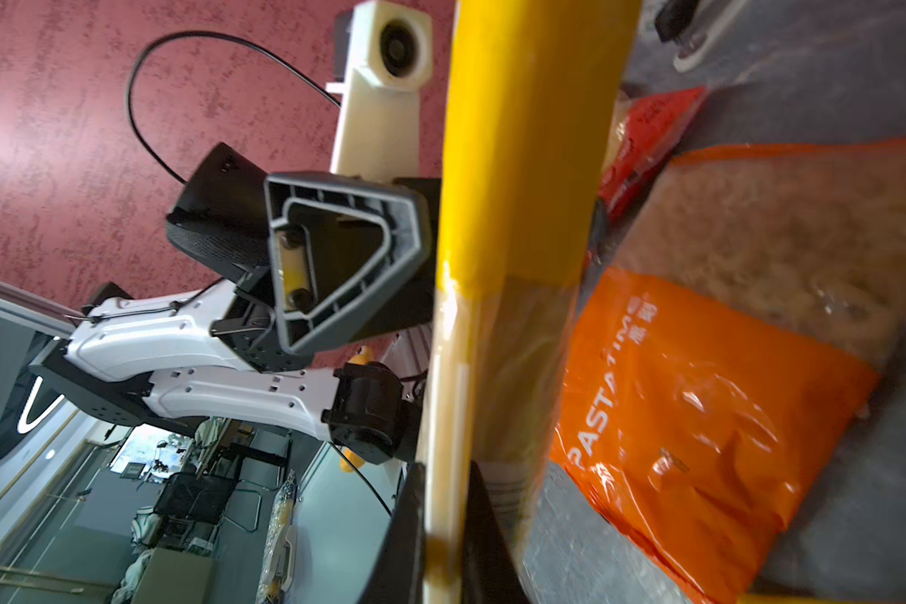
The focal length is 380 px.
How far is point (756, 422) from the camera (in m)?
0.196
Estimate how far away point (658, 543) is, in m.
0.204
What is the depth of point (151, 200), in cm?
59.2
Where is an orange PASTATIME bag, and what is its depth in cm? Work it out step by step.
Pixel: (752, 307)
Endpoints: (622, 532), (845, 147)
Span in the image = √((845 - 622)² + (532 - 147)²) = 445 px
Real span ≈ 25.4 cm
Distance from the camera = focal length · real span / span in the image = 380 · 25.4 / 445 = 21.7 cm
